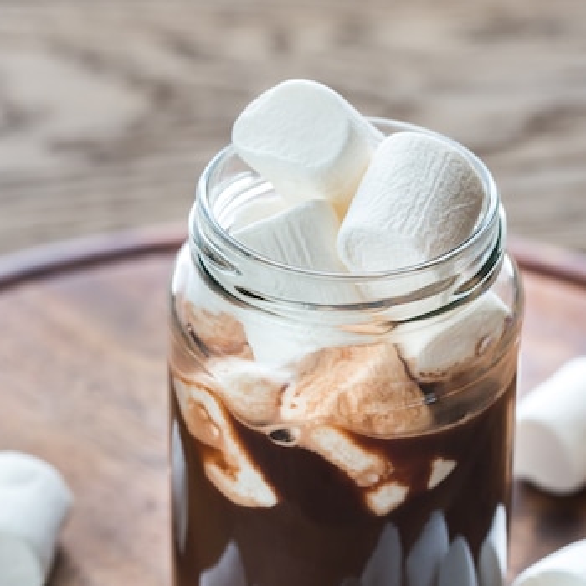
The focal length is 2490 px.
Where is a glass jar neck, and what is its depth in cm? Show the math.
Pixel: (337, 287)
Edges: (190, 236), (498, 273)
Size in the image = √((498 − 190)² + (273 − 236)²) = 310 px
Actual size ≈ 6.0 cm
Depth = focal length × actual size / size in the image = 2490 × 6.0 / 310 = 48.2 cm
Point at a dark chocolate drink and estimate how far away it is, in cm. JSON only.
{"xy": [344, 563], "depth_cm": 50.4}
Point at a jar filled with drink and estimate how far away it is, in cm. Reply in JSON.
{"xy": [340, 407], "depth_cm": 48.3}
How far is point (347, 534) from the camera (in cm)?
50.0
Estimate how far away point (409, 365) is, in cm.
48.1
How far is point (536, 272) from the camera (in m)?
0.65
